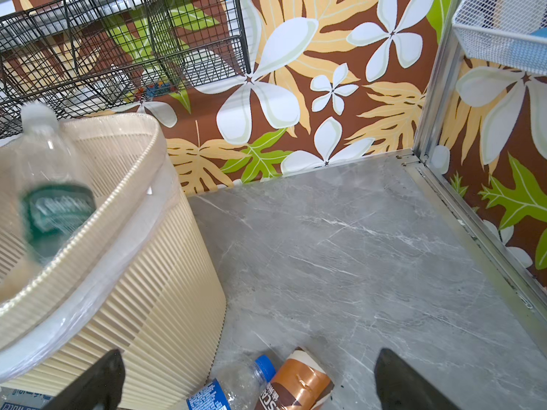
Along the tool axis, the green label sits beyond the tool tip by 20.0 cm.
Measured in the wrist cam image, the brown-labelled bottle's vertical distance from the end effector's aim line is 20.2 cm down.
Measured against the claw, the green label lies left.
